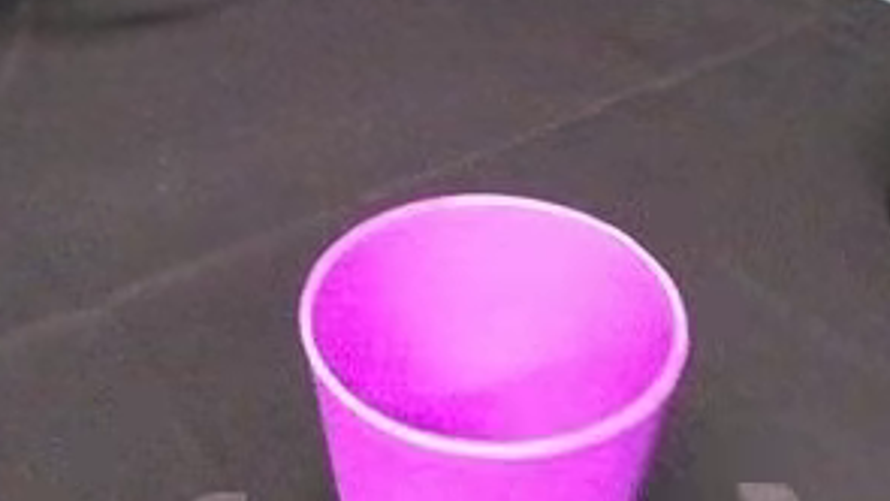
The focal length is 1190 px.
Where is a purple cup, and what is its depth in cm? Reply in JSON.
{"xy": [499, 342], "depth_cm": 23.4}
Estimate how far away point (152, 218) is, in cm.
35.7
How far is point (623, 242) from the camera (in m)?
0.210
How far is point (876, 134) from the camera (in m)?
0.397
